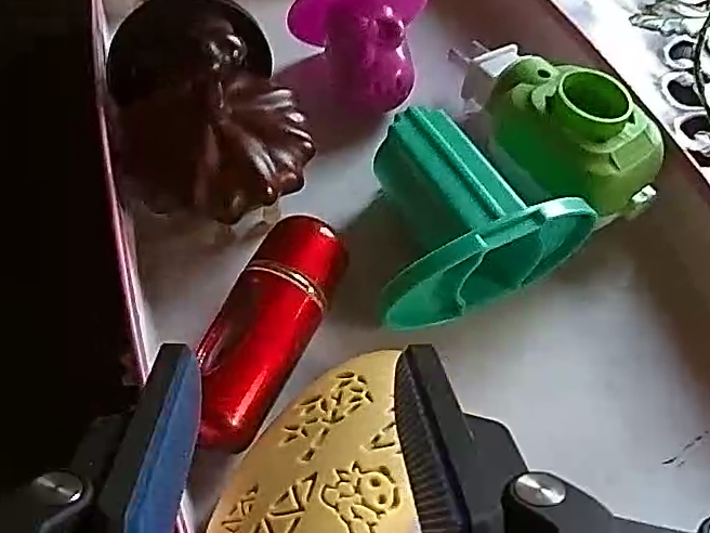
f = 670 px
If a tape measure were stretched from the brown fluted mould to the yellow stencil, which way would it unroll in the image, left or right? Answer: Right
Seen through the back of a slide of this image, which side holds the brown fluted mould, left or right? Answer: Right
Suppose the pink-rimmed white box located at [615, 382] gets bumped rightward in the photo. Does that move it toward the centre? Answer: No
